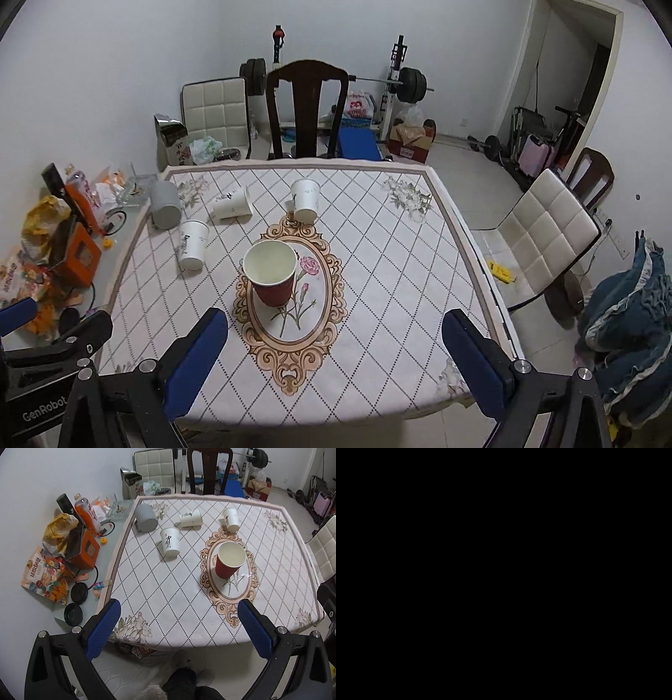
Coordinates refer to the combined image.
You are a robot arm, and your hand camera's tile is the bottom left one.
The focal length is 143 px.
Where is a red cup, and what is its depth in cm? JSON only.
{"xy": [228, 560], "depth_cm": 37.3}
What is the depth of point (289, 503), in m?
1.957
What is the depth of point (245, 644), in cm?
34.3
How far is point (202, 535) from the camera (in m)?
0.562
